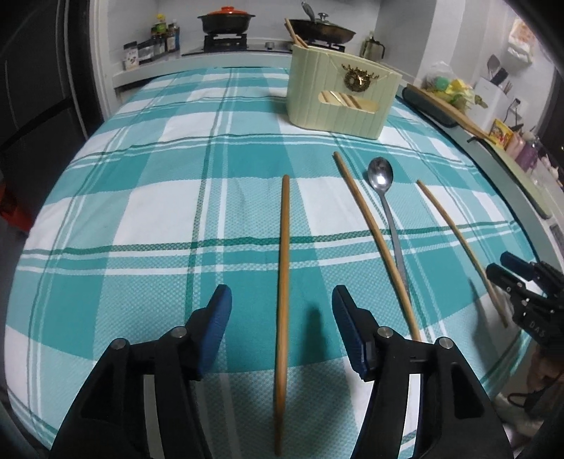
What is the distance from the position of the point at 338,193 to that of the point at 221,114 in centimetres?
23.3

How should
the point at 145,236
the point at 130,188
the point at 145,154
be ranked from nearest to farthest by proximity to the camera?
1. the point at 145,236
2. the point at 130,188
3. the point at 145,154

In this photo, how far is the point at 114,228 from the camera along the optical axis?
158 mm

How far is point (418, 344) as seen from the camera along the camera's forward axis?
0.067 metres

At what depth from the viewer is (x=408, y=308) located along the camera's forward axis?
0.463 feet

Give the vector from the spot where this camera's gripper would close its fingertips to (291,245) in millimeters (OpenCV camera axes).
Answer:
(9, -26, 40)

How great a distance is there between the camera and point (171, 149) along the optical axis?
236mm

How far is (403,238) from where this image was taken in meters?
0.189

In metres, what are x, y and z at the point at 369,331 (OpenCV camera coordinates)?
(0.036, 0.039, 0.077)

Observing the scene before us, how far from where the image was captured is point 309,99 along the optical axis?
0.261m

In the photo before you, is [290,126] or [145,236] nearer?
[145,236]

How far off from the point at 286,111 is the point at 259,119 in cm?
6.4

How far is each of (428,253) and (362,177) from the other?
0.117 meters

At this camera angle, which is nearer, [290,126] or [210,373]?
[210,373]

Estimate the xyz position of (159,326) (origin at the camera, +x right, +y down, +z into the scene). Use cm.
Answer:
(-8.0, 6.1, 11.8)

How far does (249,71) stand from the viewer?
1.708 ft

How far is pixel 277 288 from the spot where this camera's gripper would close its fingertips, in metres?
0.017

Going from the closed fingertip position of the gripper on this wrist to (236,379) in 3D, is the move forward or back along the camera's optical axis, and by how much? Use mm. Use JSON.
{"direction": "back", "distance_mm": 24}

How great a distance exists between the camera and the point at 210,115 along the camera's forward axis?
30.2cm

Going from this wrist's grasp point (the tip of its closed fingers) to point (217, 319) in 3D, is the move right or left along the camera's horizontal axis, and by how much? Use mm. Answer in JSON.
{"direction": "left", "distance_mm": 28}

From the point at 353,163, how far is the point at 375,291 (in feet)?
0.550

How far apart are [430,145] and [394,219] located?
1.018 ft

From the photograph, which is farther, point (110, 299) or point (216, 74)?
point (216, 74)

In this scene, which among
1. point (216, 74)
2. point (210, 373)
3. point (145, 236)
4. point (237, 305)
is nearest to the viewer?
point (210, 373)

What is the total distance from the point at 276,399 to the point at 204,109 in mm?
401

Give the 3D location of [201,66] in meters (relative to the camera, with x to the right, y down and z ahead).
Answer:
(-0.253, -0.541, 0.515)

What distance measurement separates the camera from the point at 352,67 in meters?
0.216
